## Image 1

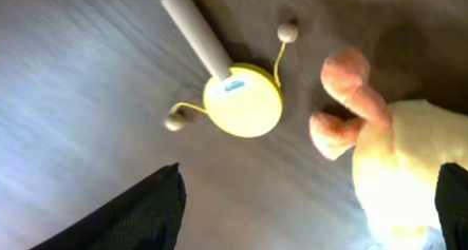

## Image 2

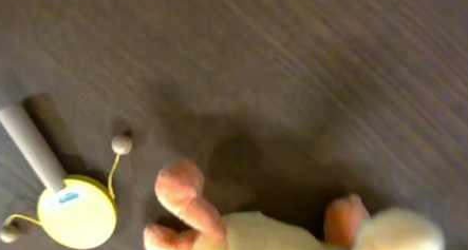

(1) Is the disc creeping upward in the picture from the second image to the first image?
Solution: Yes
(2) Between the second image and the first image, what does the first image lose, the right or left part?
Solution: Right
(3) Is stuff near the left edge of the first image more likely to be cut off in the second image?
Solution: Yes
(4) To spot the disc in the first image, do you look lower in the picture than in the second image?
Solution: No
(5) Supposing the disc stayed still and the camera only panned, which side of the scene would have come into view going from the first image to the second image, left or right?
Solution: Right
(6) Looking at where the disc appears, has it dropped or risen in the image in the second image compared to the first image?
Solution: Dropped
